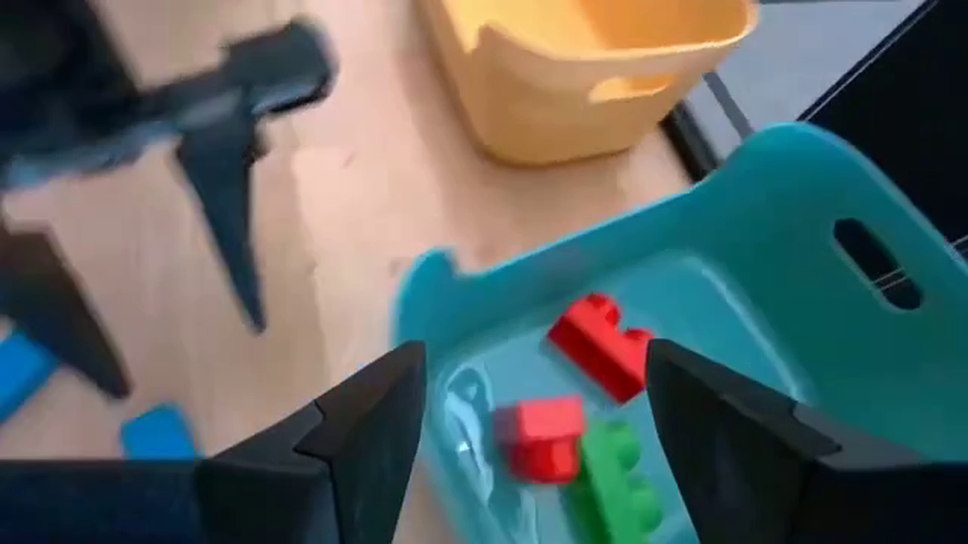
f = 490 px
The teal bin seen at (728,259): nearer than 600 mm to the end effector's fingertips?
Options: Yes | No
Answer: Yes
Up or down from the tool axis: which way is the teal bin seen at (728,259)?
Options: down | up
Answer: down
